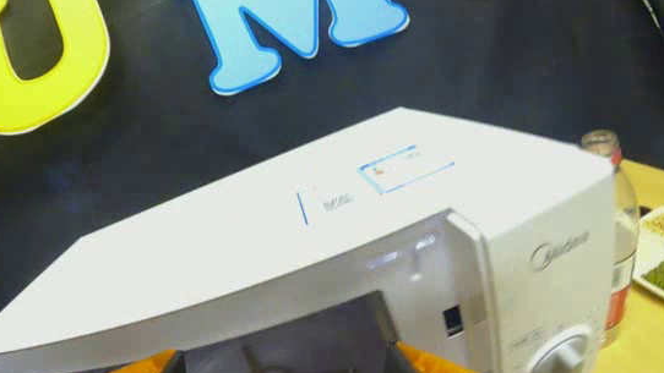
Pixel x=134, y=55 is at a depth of 20.0 inches.
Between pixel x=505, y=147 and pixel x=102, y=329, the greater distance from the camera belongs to pixel x=505, y=147.
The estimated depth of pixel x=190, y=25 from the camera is 20.4 inches.
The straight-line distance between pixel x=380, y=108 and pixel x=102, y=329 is 20.7 inches.
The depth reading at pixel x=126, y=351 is 6.4 inches.
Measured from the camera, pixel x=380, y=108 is 23.5 inches away.
